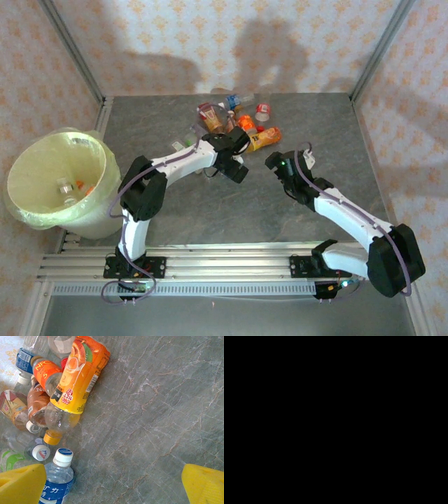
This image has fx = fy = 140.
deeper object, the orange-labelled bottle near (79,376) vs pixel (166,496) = the orange-labelled bottle near (79,376)
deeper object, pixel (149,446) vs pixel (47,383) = pixel (47,383)
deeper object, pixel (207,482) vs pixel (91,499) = pixel (91,499)
